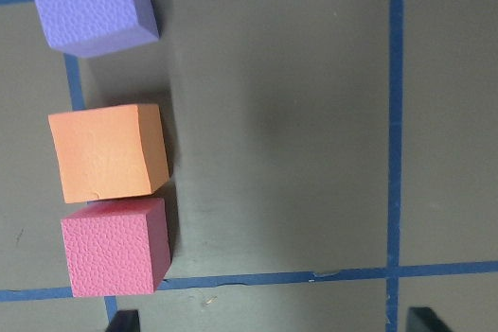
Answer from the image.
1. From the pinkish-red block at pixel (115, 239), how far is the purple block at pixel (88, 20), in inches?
5.7 inches
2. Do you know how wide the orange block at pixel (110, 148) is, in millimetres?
76 millimetres
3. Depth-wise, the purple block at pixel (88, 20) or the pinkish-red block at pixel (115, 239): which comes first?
the purple block
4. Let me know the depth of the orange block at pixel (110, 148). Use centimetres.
29.4 centimetres
